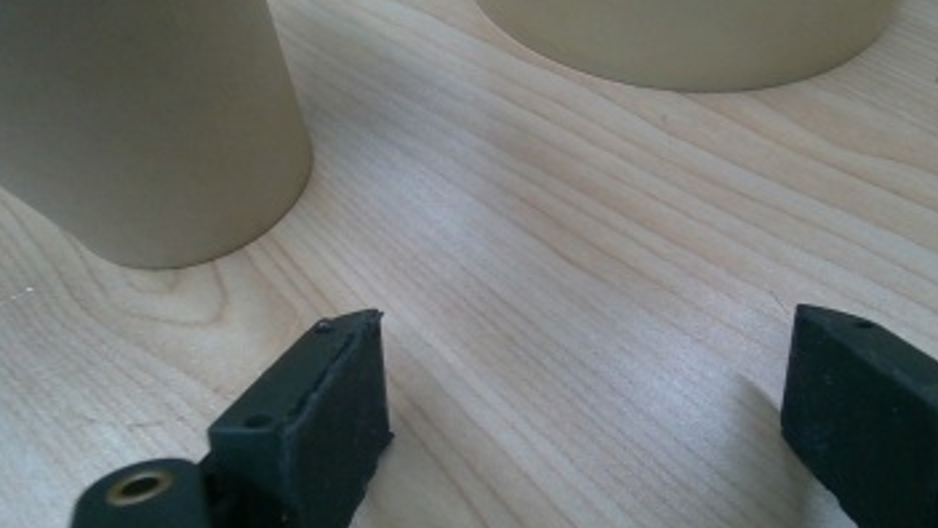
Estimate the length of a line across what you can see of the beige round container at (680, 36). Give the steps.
Real size ≈ 9.5 cm
Edge pixels: (512, 36), (878, 36)
Size in pixels = 878 - 512 = 366 px
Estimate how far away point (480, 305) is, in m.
0.116
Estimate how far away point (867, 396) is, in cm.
7.1
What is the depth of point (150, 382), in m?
0.107
